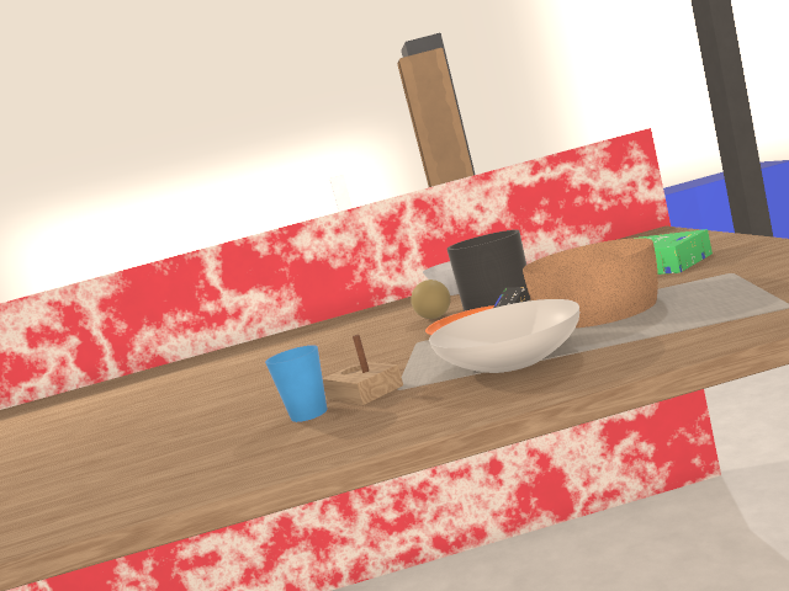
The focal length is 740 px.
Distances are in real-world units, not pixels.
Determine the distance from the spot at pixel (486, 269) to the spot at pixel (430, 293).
Around 0.112 m
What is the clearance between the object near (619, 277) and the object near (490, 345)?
Around 0.020 m
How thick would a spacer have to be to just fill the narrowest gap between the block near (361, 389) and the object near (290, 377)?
Around 0.015 m
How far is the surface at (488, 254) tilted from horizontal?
Around 89°
